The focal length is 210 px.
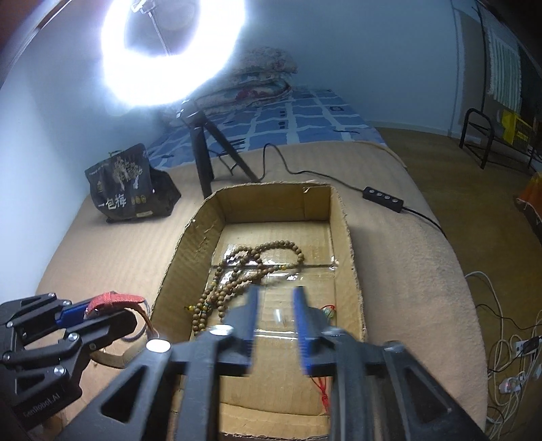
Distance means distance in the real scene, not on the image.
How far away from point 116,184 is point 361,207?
0.474 m

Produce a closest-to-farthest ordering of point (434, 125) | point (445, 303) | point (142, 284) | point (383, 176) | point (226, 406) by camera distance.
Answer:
1. point (226, 406)
2. point (445, 303)
3. point (142, 284)
4. point (383, 176)
5. point (434, 125)

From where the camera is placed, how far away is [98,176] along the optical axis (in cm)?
33.1

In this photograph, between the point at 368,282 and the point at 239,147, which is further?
the point at 239,147

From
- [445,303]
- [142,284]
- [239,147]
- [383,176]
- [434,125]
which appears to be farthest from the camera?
[434,125]

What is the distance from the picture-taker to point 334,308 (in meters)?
0.197

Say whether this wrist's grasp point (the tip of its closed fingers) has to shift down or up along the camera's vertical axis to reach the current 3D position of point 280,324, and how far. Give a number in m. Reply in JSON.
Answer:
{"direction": "down", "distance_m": 0.053}

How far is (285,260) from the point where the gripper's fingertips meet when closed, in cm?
11.9

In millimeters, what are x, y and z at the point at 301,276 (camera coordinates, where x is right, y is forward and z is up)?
(32, 232, -46)

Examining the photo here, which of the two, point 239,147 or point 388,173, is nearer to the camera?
point 388,173

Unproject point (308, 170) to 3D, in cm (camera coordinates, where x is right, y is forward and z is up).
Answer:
(7.0, 39.1, 12.7)

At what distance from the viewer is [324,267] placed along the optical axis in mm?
233

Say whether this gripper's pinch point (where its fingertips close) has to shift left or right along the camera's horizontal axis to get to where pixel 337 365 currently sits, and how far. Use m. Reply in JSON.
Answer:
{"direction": "right", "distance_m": 0.020}

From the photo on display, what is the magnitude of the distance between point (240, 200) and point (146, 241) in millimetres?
199

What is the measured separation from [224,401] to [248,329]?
14.0cm

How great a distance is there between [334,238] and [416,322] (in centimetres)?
14.0

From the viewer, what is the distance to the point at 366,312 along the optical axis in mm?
193

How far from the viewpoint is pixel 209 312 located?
216 millimetres

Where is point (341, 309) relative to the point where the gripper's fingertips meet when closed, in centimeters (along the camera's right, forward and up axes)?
(6.3, 5.1, -3.2)

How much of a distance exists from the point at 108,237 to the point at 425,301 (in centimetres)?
58.0

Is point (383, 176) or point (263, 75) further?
point (263, 75)

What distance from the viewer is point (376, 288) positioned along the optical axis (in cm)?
20.9

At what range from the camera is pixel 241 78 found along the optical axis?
785mm

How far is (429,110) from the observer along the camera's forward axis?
111.1cm

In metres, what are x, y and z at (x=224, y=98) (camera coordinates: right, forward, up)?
(-0.248, 0.870, 0.696)

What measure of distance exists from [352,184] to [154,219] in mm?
384

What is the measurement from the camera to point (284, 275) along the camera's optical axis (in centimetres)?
23.6
